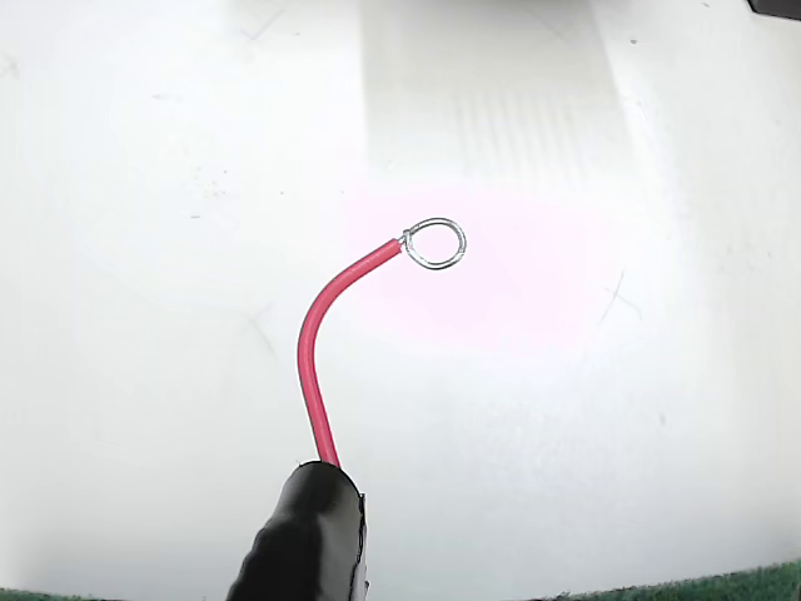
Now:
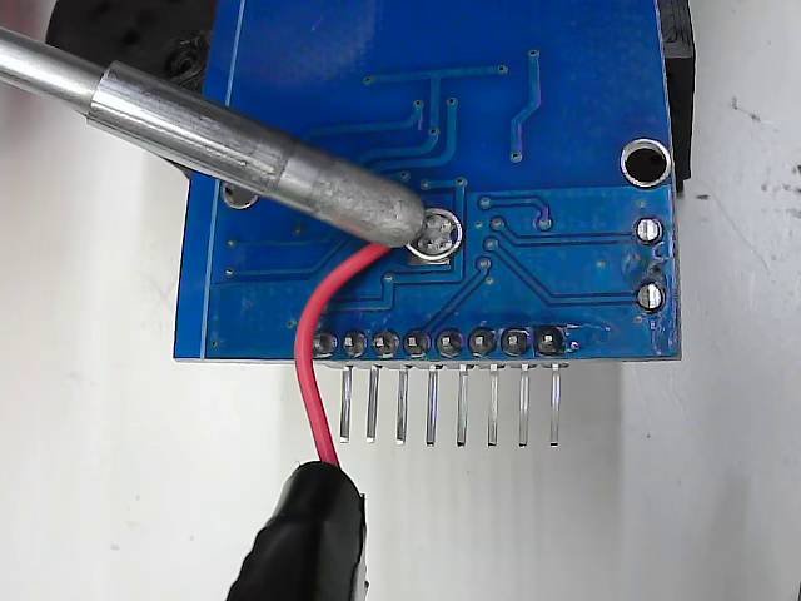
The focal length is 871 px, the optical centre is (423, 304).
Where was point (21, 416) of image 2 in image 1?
[93, 134]
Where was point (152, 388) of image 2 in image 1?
[239, 95]
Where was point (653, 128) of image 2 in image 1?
out of view
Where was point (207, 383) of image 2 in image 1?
[292, 87]
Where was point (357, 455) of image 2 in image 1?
[424, 118]
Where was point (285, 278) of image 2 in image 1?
out of view
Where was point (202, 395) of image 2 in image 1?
[287, 94]
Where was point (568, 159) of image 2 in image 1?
out of view
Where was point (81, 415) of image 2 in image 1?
[164, 122]
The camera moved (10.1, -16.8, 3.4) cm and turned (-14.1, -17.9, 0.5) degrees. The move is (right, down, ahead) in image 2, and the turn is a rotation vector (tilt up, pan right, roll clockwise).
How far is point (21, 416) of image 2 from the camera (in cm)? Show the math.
In image 1: (93, 134)
Lens distortion: too large to triangulate
Depth by eye ≈ 24.9 cm
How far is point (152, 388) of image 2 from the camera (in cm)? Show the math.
In image 1: (239, 95)
Lens distortion: too large to triangulate
Depth by eye ≈ 23.6 cm
